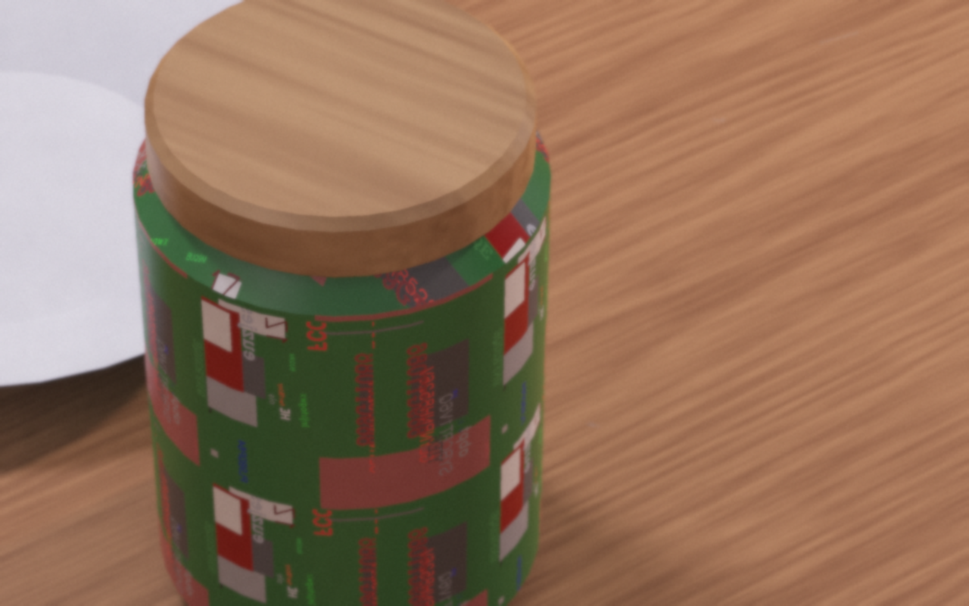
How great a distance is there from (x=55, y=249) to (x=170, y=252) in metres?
0.158

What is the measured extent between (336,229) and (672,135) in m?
0.228

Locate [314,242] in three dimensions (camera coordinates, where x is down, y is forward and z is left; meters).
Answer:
(-0.011, 0.610, 0.031)

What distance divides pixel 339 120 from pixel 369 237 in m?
0.030

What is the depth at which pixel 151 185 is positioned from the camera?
0.640m

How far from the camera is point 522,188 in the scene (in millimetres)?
633

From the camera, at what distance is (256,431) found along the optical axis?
64.3cm

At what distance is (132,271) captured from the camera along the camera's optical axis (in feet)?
2.549

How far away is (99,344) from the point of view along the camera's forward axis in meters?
0.741

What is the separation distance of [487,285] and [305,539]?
69 mm

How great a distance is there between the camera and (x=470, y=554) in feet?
2.214

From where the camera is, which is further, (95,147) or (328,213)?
(95,147)

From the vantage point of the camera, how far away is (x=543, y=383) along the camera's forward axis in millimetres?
680

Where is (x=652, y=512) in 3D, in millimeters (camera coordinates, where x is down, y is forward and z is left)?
(46, 726, -37)

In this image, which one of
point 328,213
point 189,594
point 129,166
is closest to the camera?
point 328,213

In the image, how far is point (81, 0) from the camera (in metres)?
0.839

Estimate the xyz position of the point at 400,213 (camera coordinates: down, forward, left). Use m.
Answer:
(-0.016, 0.610, 0.015)

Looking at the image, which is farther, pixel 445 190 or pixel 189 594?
pixel 189 594

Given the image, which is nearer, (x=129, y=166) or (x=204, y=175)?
(x=204, y=175)

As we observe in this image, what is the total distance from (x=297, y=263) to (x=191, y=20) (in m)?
0.229

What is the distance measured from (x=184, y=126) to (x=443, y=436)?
79 mm

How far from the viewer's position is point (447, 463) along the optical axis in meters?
0.652

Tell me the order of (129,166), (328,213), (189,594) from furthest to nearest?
(129,166) → (189,594) → (328,213)
